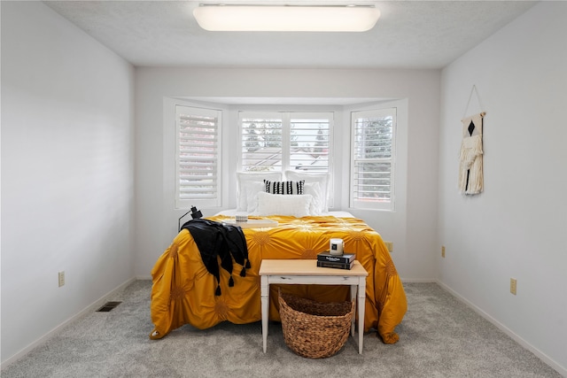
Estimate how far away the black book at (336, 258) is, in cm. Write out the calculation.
Edges: (316, 255), (355, 258)
Real size ≈ 25.7 cm
Size in the image = √((355 − 316)² + (258 − 255)²) = 39 px
Focal length ≈ 360 px
Distance from the camera = focal length × real size / size in the image = 360 × 25.7 / 39 = 237.2 cm
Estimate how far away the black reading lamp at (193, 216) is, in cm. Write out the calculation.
Edges: (178, 228), (202, 213)
Real size ≈ 26.4 cm
Size in the image = √((202 − 178)² + (228 − 213)²) = 28 px
Distance from the camera = focal length × real size / size in the image = 360 × 26.4 / 28 = 339.4 cm
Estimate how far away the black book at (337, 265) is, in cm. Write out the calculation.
Edges: (316, 265), (353, 265)
Real size ≈ 24.1 cm
Size in the image = 353 − 316 = 37 px
Distance from the camera = focal length × real size / size in the image = 360 × 24.1 / 37 = 234.5 cm
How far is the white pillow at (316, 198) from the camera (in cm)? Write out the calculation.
Edges: (310, 182), (316, 215)
Real size ≈ 38.1 cm
Size in the image = √((316 − 310)² + (215 − 182)²) = 34 px
Distance from the camera = focal length × real size / size in the image = 360 × 38.1 / 34 = 403.4 cm
